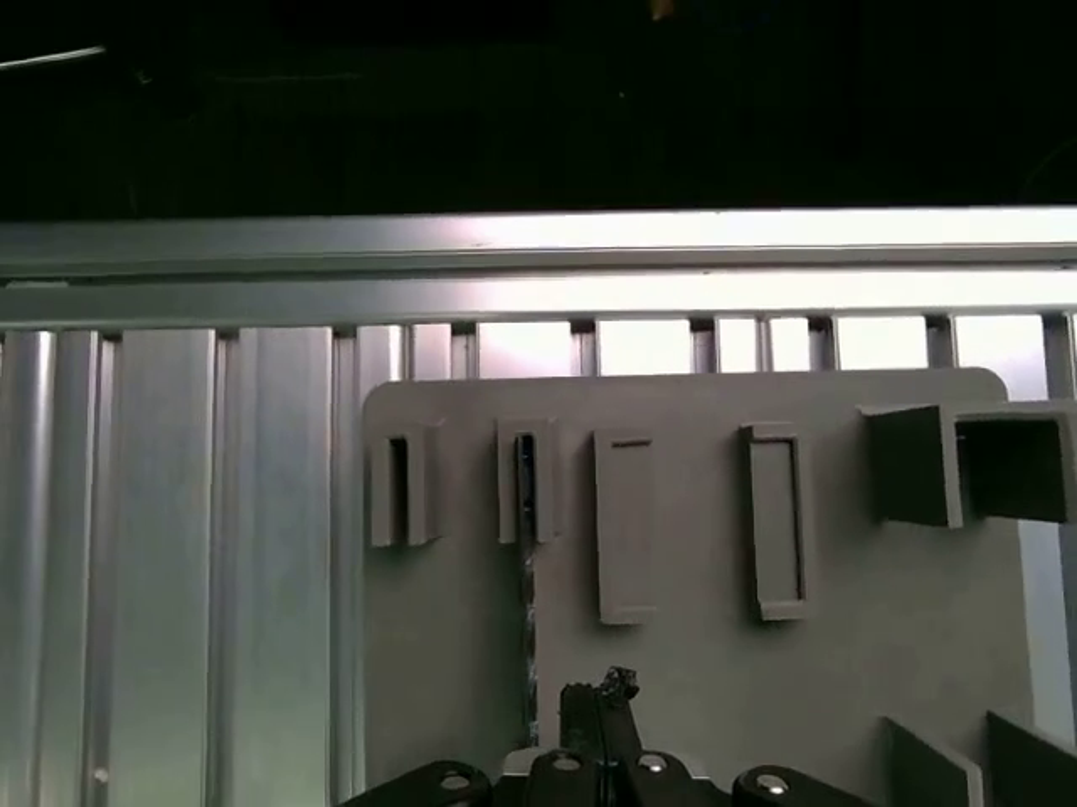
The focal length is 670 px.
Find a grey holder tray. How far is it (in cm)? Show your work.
Position in the image: (768, 542)
Opposite edges: (366, 584), (1020, 584)
Apparent size = 1020 − 366 = 654 px
True size ≈ 20.8 cm
Depth = focal length × true size ÷ apparent size = 670 × 20.8 ÷ 654 = 21.3 cm
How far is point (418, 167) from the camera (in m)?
0.997
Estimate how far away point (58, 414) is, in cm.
21.7
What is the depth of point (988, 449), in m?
0.201
